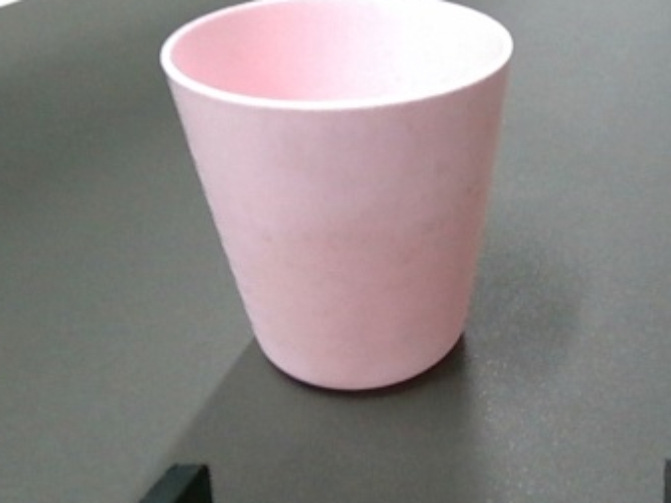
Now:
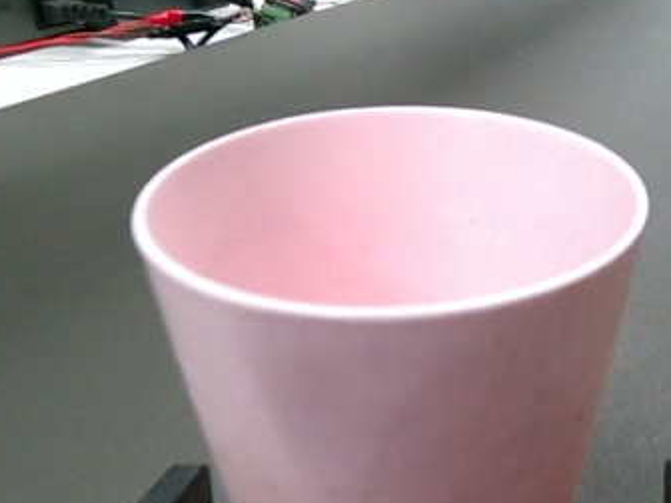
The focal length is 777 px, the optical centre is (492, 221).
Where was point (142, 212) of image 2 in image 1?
[168, 58]
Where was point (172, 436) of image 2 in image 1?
[173, 260]
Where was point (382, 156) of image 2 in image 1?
[328, 28]
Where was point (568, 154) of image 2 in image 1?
[463, 22]
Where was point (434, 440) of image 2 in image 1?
[372, 196]
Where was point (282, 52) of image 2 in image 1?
out of view
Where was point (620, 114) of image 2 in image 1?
[537, 15]
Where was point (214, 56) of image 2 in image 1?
out of view
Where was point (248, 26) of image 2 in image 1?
out of view
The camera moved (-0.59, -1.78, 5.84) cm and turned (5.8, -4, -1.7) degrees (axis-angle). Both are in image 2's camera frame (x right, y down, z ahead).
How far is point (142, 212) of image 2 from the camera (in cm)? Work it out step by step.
In image 1: (168, 58)
Lens distortion: small
Without the rotation = (168, 58) rotated by (-5.8, 4, 1.7) degrees = (238, 133)
Disparity in x = 238 - 142 = 96 px
Pixels from centre = 238 - 492 = -254 px
Depth = (focal length · move right - pixels from centre · move ahead) / disparity = (777 · (-0.59) - (-254) · 5.84) / 96 = (-458.43 - (-1483.36)) / 96 = 1024.93 / 96 = 10.7 cm
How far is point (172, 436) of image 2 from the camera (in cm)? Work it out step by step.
In image 1: (173, 260)
Lens distortion: small
Without the rotation = (173, 260) rotated by (-5.8, 4, 1.7) degrees = (230, 329)
Disparity in y = 329 - 436 = -107 px
Pixels from centre = 329 - 221 = 108 px
Depth = (focal length · move down - pixels from centre · move ahead) / disparity = (777 · (-1.78) - 108 · 5.84) / (-107) = (-1383.06 - 630.72) / (-107) = -2013.78 / (-107) = 18.8 cm
